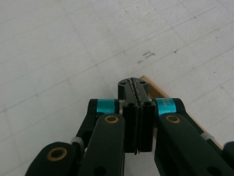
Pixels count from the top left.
From where this photo was taken, how far away is the surface at (85, 84)?
12.0 cm
Could you work out the distance between the surface at (0, 91) and the surface at (85, 84)?
6.3 cm
Which of the surface at (193, 51) or the surface at (138, 169) is the shorter distance from the camera?
the surface at (138, 169)
dist the surface at (30, 9) to the surface at (17, 112)?
9.6 cm
Measure how far the surface at (138, 169) and the surface at (193, 51) are from each other.
9.5 cm
Looking at this photo, what's the depth of the surface at (49, 53)?
13.1 cm
So how far away from us is the surface at (17, 112) in this picture?
11.4 cm
